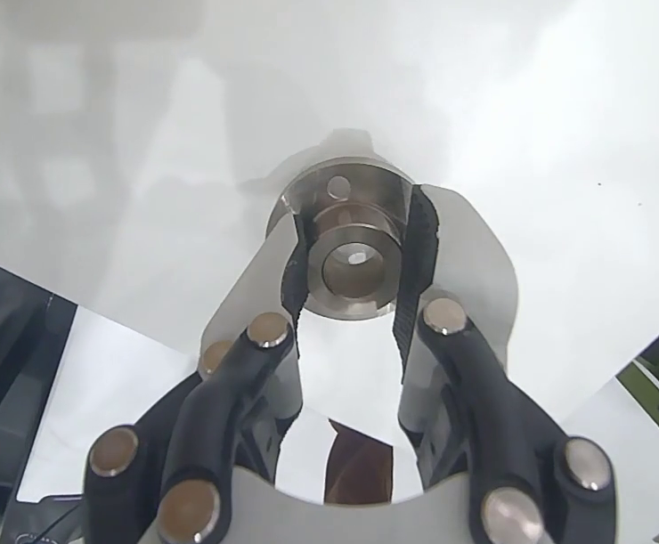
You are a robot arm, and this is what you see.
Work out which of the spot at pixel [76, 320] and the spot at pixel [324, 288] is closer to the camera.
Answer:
That's the spot at pixel [324, 288].
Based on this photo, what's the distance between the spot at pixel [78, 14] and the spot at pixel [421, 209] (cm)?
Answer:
Roughly 11.6 cm.
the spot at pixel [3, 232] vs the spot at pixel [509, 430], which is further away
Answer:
Farther: the spot at pixel [3, 232]
